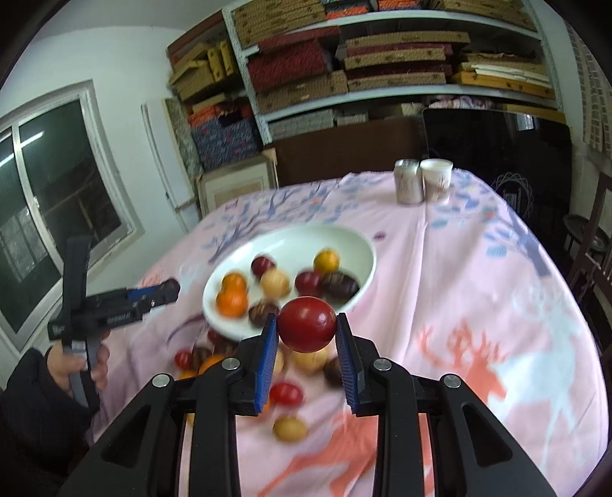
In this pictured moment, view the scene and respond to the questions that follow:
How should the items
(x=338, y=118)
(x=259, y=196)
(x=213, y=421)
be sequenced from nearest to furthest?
(x=213, y=421)
(x=259, y=196)
(x=338, y=118)

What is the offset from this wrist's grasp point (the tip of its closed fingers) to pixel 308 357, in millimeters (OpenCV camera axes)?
(0, 55, 81)

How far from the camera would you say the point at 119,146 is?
970 mm

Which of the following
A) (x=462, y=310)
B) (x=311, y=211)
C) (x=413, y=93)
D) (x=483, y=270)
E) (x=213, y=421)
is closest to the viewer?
(x=213, y=421)

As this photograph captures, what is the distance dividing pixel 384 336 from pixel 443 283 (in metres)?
0.107

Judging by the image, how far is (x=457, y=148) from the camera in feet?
2.883

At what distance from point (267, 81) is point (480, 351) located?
4.520 feet

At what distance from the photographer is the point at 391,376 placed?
6.9cm

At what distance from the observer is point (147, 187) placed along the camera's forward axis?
121.8 centimetres

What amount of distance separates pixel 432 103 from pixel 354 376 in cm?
142.3

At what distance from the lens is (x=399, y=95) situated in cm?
99.1

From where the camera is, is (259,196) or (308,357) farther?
(259,196)

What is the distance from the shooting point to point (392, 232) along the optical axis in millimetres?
400

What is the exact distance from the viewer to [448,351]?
0.193 m

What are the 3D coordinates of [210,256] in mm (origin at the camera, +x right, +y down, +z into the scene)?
(-224, -9, 511)

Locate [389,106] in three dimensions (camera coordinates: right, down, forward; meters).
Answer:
(0.451, -0.852, 1.043)

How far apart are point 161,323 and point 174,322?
1.24 inches

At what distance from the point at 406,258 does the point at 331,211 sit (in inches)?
9.94

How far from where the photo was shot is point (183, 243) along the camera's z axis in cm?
61.3

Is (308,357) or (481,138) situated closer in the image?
(308,357)

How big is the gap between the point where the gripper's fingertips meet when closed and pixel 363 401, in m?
0.068

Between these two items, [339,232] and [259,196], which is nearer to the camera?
[339,232]

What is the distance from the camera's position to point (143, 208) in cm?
120.8

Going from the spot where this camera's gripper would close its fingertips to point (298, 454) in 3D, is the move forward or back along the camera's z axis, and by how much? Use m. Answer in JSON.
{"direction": "forward", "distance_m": 0.022}

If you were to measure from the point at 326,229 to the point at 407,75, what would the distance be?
3.562 ft

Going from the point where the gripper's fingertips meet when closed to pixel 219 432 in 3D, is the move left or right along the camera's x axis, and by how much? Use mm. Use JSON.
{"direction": "left", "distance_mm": 24}

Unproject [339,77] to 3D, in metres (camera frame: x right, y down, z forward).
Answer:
(0.166, -0.957, 0.950)
